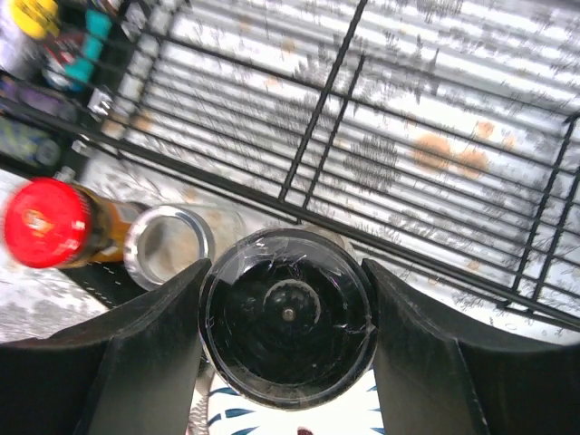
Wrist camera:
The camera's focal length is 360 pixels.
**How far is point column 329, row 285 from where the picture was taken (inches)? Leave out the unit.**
5

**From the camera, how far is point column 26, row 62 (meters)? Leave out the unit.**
0.39

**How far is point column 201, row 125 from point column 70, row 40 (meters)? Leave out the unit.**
0.18

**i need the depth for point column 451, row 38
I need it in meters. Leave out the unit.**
0.37

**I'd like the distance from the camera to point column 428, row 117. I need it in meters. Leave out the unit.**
0.36

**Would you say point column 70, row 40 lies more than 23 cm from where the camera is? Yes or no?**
Yes

